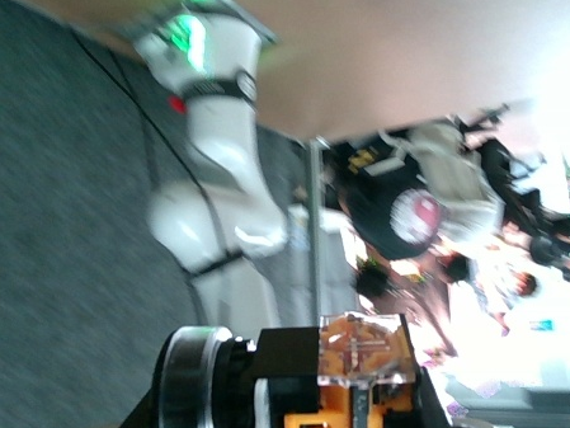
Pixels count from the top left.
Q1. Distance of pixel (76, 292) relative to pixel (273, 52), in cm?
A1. The real-world distance between pixel (273, 52) and pixel (76, 292) is approximately 57.7 centimetres.

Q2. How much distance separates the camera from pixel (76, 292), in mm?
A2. The camera is separated from pixel (76, 292) by 861 millimetres.

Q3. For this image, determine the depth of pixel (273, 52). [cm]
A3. Pixel (273, 52) lies at roughly 99.0 centimetres from the camera.

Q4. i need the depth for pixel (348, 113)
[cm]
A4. From the lens, pixel (348, 113) is about 132.8 centimetres away.

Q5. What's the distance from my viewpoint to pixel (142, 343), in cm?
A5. The camera is separated from pixel (142, 343) by 96.5 centimetres.

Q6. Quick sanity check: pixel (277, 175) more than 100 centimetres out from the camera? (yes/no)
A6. Yes.

